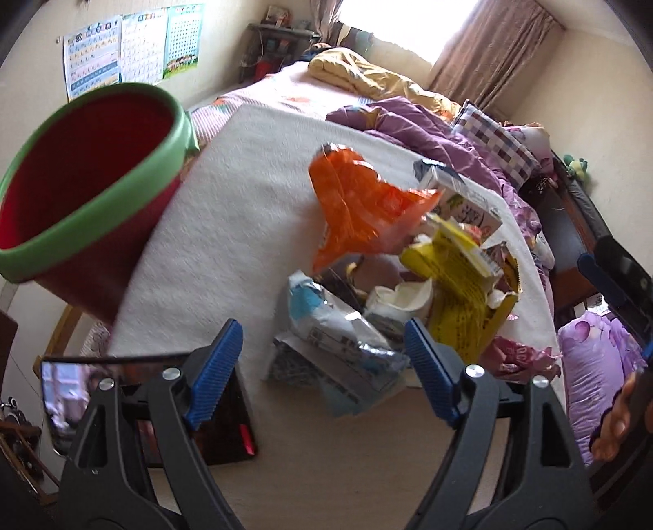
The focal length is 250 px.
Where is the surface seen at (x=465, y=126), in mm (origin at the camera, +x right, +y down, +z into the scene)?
(953, -882, 1344)

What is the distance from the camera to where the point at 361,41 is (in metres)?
1.884

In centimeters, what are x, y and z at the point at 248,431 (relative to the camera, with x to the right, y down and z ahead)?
(-4.4, 10.2, 11.5)

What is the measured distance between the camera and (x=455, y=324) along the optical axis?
0.126 m

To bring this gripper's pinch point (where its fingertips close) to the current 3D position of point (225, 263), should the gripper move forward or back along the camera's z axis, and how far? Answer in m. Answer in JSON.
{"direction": "forward", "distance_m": 0.046}

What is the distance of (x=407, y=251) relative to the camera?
5.79 inches

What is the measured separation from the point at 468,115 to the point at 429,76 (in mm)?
1196

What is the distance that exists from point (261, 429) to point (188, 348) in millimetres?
68

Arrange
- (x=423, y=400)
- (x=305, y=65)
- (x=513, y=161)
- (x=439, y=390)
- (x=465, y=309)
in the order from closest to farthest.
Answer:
(x=439, y=390) < (x=465, y=309) < (x=423, y=400) < (x=513, y=161) < (x=305, y=65)

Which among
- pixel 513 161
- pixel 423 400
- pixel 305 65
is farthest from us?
pixel 305 65

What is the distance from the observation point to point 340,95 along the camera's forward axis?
134.7cm

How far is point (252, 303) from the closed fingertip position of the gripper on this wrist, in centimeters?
6.2

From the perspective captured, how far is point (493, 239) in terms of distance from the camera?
32.3 cm

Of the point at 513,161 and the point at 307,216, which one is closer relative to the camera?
the point at 307,216

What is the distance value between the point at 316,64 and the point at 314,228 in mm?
1695

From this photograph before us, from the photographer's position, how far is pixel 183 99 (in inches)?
60.31

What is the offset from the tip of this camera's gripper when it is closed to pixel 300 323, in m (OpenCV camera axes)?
(-0.011, -0.004, -0.019)

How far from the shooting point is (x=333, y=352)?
0.357ft

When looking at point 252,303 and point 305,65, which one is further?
point 305,65

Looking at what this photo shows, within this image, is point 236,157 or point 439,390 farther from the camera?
point 236,157

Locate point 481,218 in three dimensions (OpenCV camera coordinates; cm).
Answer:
(18.9, -4.5, 25.9)

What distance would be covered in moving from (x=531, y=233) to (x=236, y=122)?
4.289 feet

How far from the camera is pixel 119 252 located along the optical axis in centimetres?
13.7

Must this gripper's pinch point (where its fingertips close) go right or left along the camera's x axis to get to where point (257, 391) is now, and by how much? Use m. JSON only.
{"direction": "left", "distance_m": 0.042}

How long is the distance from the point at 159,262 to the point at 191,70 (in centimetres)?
216.6

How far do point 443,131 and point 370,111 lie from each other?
0.546m

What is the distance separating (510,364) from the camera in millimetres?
162
